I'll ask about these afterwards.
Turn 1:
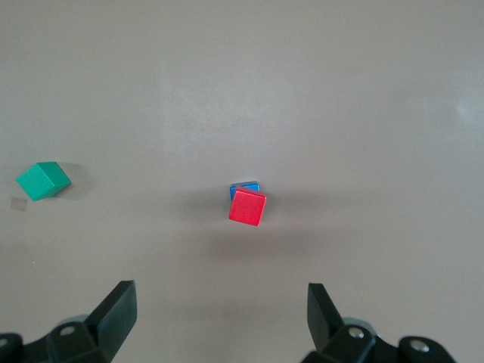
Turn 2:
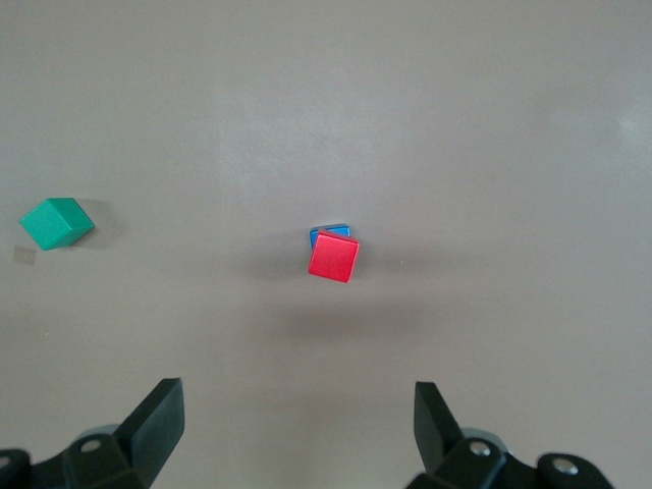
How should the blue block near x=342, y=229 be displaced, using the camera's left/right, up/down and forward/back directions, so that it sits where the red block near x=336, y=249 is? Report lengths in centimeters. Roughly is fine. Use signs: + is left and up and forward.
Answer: [1, -3, -5]
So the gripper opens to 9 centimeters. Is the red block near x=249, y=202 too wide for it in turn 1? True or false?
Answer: false
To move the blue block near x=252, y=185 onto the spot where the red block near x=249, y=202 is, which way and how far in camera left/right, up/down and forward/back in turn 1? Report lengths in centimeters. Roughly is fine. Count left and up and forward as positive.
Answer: [1, -3, -4]
